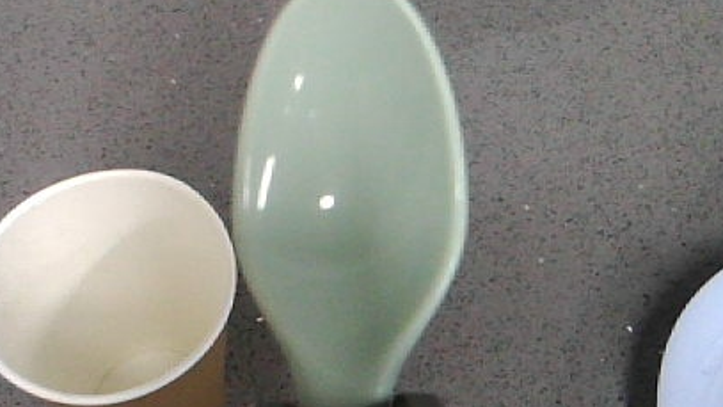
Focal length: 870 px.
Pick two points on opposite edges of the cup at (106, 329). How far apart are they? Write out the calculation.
Physical span ≈ 8.5 cm
Endpoints: (48, 403), (207, 205)
Span in pixels = sqrt((207 - 48)^2 + (403 - 205)^2) = 254 px
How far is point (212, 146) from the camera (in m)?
0.482
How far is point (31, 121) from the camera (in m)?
0.487
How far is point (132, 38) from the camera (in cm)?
52.3
